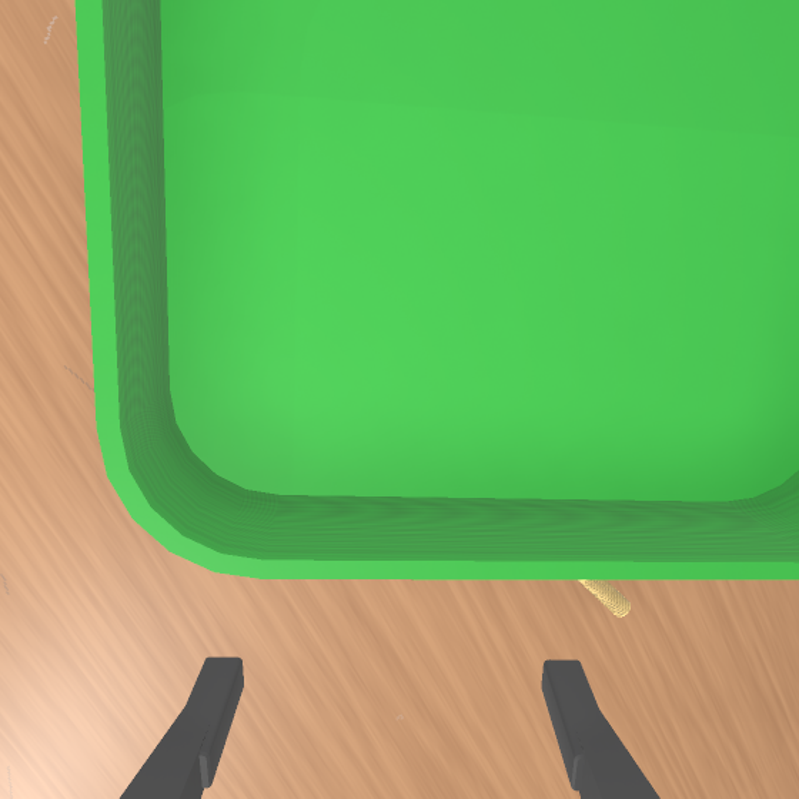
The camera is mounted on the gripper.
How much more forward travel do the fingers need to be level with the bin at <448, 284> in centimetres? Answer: Around 9.8 centimetres
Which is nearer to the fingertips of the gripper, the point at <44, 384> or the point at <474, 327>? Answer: The point at <474, 327>
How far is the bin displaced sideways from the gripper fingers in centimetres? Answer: 1.9 centimetres right
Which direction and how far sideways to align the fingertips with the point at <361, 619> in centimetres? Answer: 1.3 centimetres left
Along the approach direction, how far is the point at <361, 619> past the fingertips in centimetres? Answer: Around 8.8 centimetres
